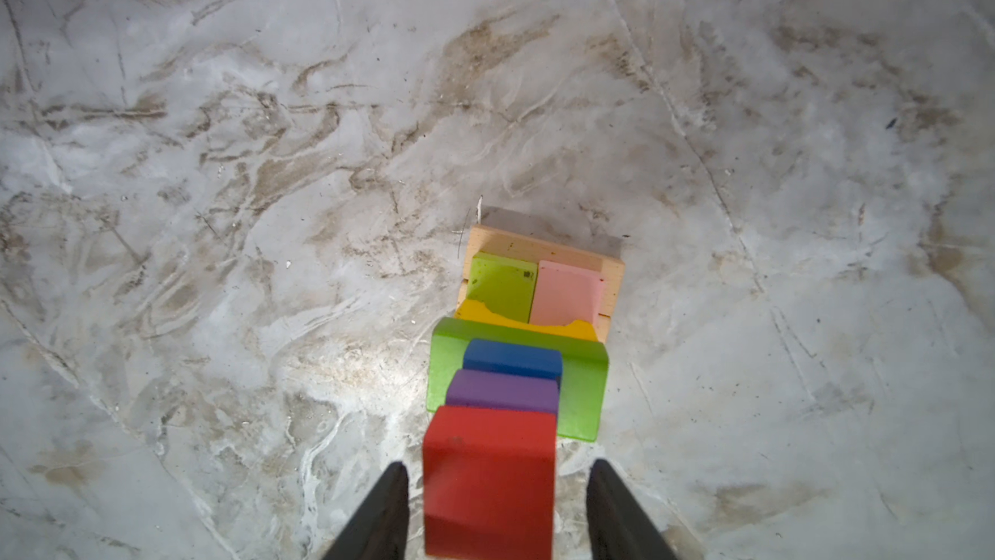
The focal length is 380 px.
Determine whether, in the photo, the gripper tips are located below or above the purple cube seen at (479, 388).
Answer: The gripper tips appear below the purple cube seen at (479, 388) in the photo.
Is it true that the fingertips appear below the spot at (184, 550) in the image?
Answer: No.
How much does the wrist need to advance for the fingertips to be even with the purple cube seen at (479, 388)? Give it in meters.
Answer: 0.017 meters ahead.
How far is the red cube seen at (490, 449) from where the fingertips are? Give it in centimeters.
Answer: Something like 1.6 centimeters.
